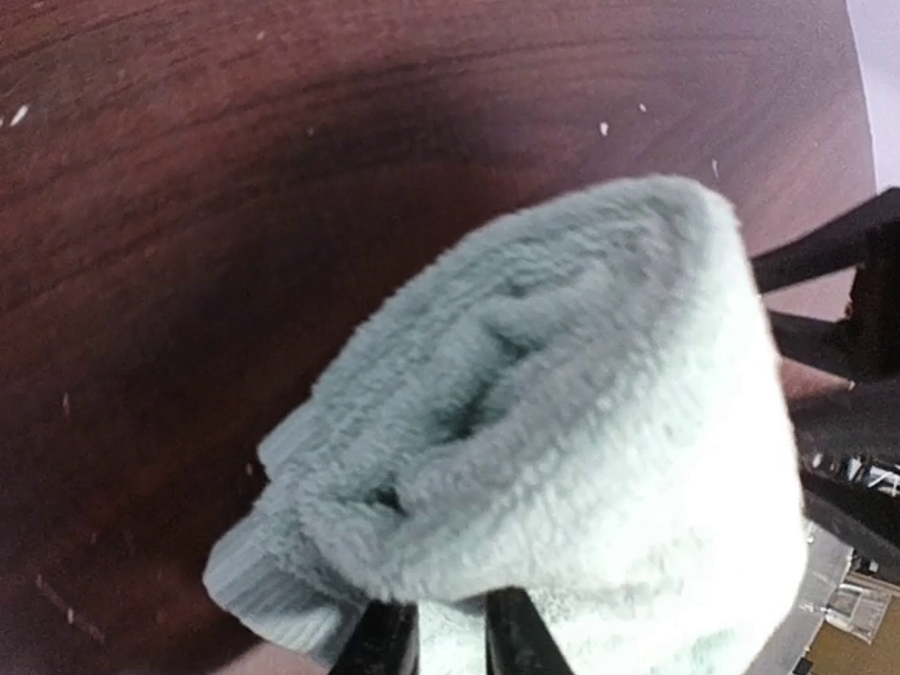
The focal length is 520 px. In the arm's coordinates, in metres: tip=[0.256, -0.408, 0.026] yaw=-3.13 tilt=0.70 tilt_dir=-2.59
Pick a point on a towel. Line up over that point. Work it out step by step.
Towel: pixel (552, 421)
Going straight down, the gripper lands at: (453, 594)
Error right in the picture: about -0.003 m
Error up in the picture: about 0.042 m
Picture right, in the arm's axes = (cos(yaw), sin(yaw)) = (cos(-3.13), sin(-3.13)) = (-1.000, -0.012)
Picture up, in the arm's axes = (-sin(yaw), cos(yaw)) = (0.012, -1.000)
Move = error right * picture right + error up * picture up = -0.003 * (-1.000, -0.012) + 0.042 * (0.012, -1.000) = (0.004, -0.042) m
New position = tip + move = (0.256, -0.408) + (0.004, -0.042) = (0.260, -0.450) m
Length of the move = sqrt(0.004^2 + (-0.042)^2) = 0.042 m
Lined up before the move (within 0.02 m)? 0.042 >= 0.02, so no
